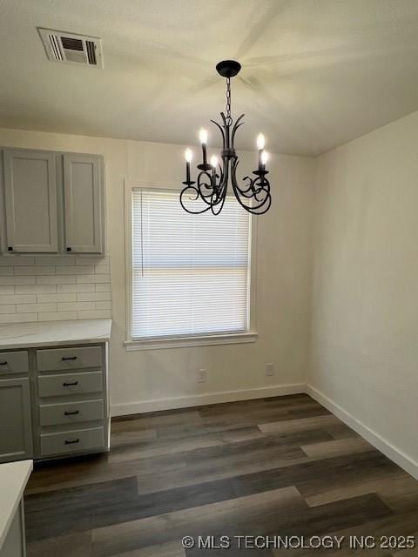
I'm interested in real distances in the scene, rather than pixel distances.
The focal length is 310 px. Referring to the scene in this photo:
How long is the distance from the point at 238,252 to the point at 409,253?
1.50m

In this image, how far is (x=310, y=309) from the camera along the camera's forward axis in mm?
3461

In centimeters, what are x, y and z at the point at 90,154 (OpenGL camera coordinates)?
(-95, 100, -250)

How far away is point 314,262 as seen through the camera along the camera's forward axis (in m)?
3.38

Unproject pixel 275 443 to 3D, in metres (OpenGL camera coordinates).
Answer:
(0.55, -1.37, -2.59)

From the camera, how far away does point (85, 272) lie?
283 centimetres

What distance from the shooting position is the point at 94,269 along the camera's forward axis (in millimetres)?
2850

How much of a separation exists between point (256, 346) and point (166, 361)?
97cm

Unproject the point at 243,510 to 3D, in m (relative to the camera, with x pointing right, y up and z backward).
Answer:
(0.21, -1.43, -1.92)

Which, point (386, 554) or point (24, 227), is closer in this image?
point (386, 554)

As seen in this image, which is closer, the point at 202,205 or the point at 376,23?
the point at 376,23

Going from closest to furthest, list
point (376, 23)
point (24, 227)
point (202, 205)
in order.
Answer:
point (376, 23) < point (24, 227) < point (202, 205)

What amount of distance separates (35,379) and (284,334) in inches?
94.4

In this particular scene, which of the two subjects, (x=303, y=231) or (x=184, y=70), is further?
(x=303, y=231)

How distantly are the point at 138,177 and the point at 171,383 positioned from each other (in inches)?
80.0

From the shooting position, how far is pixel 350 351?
287 centimetres

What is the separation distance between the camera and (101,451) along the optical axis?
7.96 feet

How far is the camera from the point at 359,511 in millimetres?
1918

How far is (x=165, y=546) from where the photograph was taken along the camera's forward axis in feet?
5.50

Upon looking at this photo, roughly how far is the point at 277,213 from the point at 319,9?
206 centimetres

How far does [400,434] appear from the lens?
7.75ft

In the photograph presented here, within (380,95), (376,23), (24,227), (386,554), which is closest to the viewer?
(376,23)

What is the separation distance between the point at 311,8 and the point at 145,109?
1272mm
